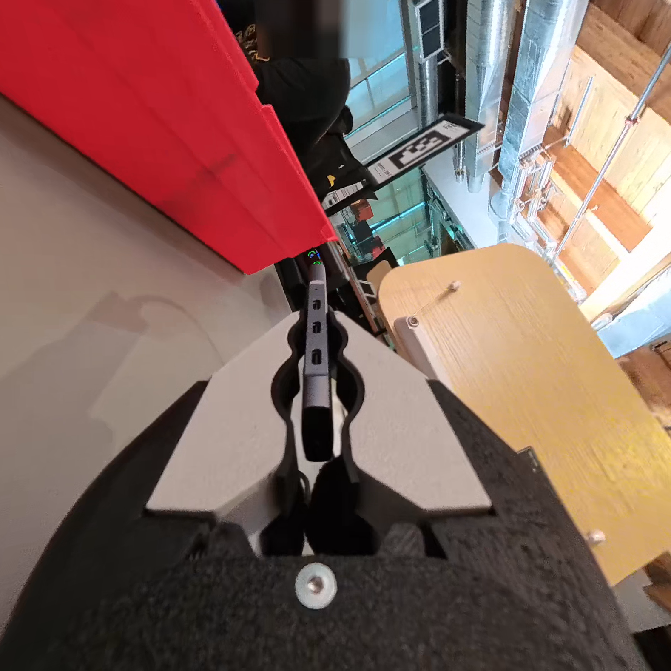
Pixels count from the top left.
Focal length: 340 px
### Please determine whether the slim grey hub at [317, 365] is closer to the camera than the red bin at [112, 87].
Yes

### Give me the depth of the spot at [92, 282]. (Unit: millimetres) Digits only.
160

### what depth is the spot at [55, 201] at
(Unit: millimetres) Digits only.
163

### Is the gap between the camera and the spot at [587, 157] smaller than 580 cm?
Yes

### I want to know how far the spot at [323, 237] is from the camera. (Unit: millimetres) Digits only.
342

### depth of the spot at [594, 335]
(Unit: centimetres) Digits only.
40.2

